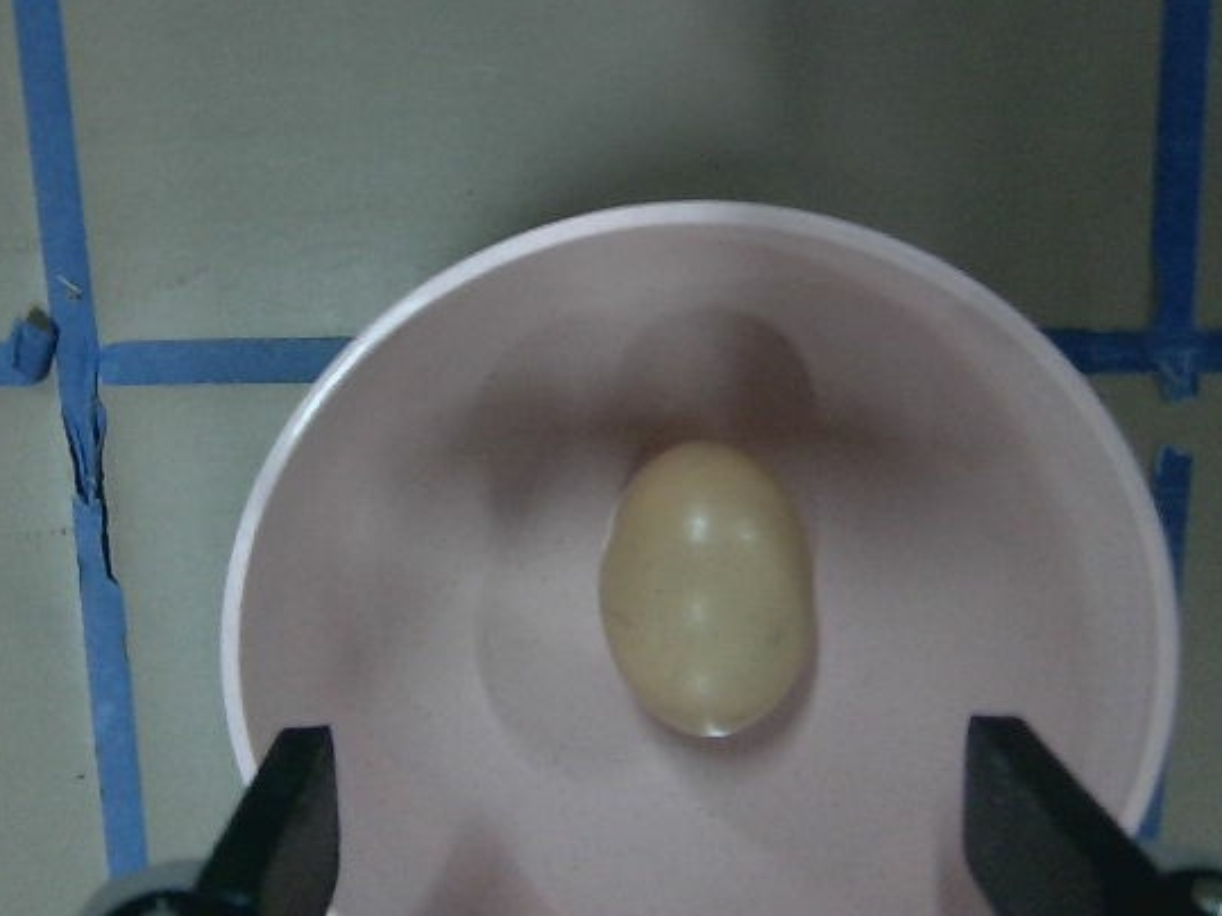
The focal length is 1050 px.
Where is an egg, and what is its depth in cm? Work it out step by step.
Location: (708, 620)
Endpoints: (694, 442), (717, 736)
Apparent size = √((717 - 694)² + (736 - 442)²) = 295 px
True size ≈ 5.6 cm
Distance from the camera = focal length × true size / apparent size = 1050 × 5.6 / 295 = 19.9 cm
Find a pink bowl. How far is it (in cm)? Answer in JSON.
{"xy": [411, 597], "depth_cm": 21.6}
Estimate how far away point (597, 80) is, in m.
0.217
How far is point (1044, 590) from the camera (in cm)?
18.0
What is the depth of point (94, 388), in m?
0.231
